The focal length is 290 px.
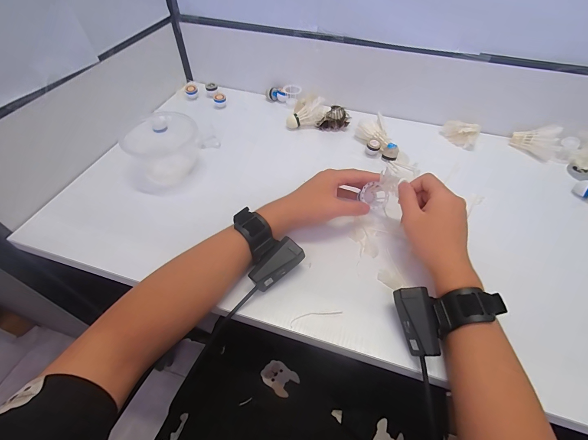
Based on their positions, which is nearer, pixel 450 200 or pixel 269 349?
pixel 450 200

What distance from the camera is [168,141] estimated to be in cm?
57.2

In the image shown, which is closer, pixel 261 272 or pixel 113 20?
pixel 261 272

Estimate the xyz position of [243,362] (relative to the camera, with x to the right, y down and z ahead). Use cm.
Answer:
(-7.9, 22.5, 45.2)

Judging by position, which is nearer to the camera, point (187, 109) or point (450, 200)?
point (450, 200)

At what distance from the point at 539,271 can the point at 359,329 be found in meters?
0.425

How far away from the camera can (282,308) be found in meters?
0.350

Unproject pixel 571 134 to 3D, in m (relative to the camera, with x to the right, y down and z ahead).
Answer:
(0.489, -0.150, 0.507)

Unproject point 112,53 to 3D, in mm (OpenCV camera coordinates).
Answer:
(-306, -280, 483)

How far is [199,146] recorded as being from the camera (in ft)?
1.768

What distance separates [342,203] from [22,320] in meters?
1.254

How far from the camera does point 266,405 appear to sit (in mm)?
415

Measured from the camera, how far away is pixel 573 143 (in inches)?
20.12

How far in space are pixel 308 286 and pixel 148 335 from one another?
0.613ft

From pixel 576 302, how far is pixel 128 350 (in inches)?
27.21

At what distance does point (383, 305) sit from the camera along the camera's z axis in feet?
1.154

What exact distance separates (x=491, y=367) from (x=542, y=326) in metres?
0.394

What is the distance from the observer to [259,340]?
0.462 meters

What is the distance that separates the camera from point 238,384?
0.435 meters

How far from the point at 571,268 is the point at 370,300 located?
1.362 feet

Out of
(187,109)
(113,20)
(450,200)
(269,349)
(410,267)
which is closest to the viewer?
(450,200)

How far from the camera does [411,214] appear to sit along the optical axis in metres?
0.349

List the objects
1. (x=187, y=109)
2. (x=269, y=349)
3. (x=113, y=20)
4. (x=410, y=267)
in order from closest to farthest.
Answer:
1. (x=410, y=267)
2. (x=269, y=349)
3. (x=113, y=20)
4. (x=187, y=109)
